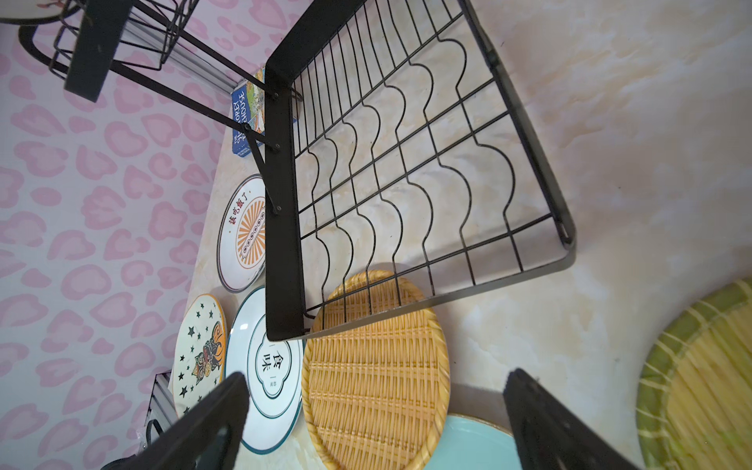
**Question:** how far ahead of the gripper tips is the woven plate at (374, 369) along its axis
(in centimetres)
**Answer:** 11.8 centimeters

**Question:** Tell me the horizontal and vertical moves to align the end effector with the dish rack at (411, 180). (in centimetres)
**Answer:** right 4.4 centimeters, up 1.0 centimeters

**Question:** How far ahead of your fingertips is the dish rack at (411, 180), counting only the way the gripper faces (centimetres)?
**Answer:** 21.7 centimeters

**Question:** How far laterally do the gripper fingers have to travel to be aligned with the woven plate at (374, 369) (centimetres)?
**Answer:** right 0.3 centimeters

